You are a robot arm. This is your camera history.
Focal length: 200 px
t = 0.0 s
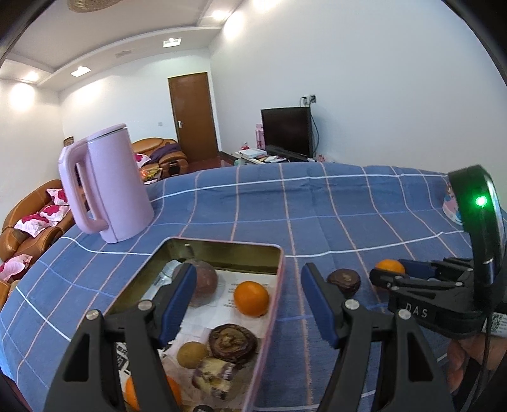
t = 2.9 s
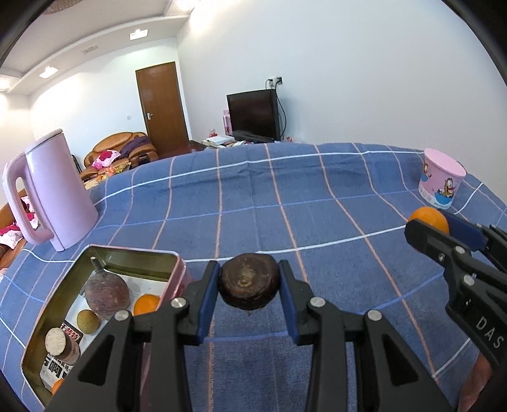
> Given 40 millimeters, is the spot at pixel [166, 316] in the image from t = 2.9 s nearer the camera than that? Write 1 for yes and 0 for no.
0
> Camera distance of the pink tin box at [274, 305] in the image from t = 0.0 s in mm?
138 millimeters
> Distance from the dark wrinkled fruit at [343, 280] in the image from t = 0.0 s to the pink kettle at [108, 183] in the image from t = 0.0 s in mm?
379 millimeters
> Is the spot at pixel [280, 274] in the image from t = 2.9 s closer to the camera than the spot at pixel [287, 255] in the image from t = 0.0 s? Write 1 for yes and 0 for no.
1
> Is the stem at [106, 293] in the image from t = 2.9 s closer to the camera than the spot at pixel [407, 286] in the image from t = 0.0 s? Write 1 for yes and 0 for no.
0
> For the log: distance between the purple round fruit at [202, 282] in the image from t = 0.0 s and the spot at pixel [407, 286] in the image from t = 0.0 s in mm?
184 millimeters
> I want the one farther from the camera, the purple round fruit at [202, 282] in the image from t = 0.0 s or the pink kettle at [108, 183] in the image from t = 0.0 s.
the pink kettle
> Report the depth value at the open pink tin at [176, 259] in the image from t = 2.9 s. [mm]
156 millimeters
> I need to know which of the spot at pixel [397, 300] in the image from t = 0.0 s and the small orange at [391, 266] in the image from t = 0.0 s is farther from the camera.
the small orange at [391, 266] in the image from t = 0.0 s
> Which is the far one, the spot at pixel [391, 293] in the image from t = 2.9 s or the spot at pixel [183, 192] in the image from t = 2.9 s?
the spot at pixel [183, 192] in the image from t = 2.9 s
